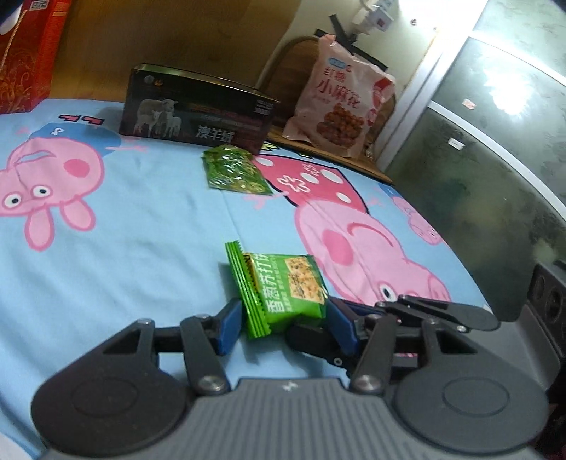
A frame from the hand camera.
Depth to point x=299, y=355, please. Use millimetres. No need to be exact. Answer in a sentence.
Point x=299, y=355 sits about 155 millimetres away.

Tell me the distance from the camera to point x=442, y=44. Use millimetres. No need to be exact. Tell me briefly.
About 485 millimetres.

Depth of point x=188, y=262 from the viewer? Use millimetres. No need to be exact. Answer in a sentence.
The camera is 171 millimetres from point x=188, y=262.

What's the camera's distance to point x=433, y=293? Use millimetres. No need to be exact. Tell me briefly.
Looks like 297 millimetres.

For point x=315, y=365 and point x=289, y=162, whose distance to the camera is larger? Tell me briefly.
Looks like point x=289, y=162.

